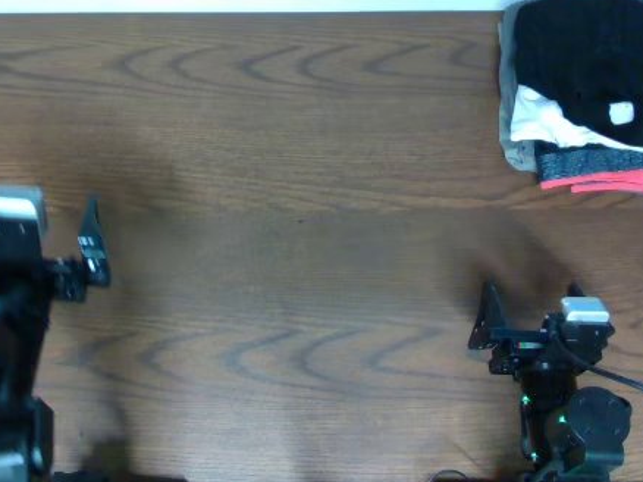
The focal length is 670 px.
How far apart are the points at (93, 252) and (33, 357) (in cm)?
10.6
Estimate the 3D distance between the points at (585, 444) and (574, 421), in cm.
2.1
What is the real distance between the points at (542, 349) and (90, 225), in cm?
47.4
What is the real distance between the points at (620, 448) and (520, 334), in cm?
15.3
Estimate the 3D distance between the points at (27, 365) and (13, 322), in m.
0.037
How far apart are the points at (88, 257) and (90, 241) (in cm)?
2.2
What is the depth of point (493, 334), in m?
0.704
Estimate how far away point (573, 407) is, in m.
0.603
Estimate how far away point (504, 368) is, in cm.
73.4
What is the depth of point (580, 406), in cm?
60.3
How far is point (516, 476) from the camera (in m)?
0.715
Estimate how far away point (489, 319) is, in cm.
71.4
